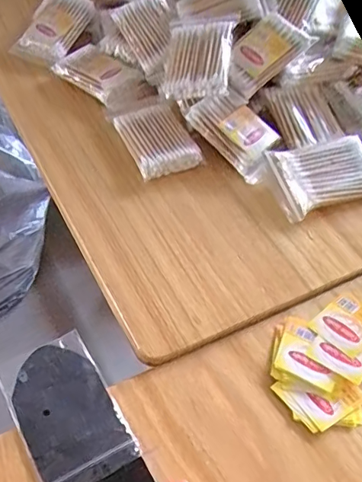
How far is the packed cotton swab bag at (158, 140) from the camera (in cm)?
43.3
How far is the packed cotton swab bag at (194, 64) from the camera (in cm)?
43.5
